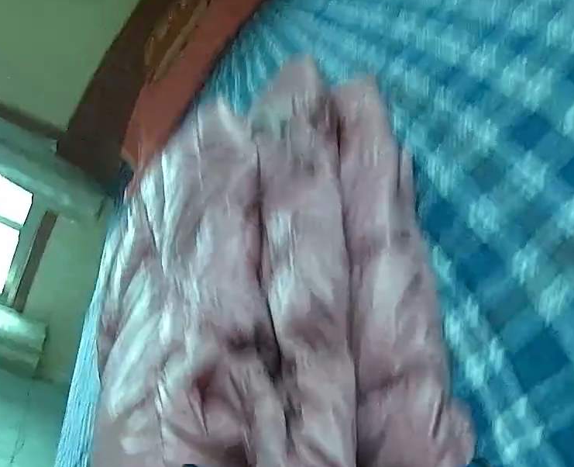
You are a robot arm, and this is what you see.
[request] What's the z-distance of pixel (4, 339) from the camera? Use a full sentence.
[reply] Pixel (4, 339) lies at roughly 2.11 m from the camera.
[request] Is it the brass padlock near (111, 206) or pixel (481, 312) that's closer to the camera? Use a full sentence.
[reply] No brass padlock in view, so I can't say.
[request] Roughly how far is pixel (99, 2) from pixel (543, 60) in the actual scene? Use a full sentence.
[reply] A string stretched from pixel (99, 2) to pixel (543, 60) would measure 1.88 m.
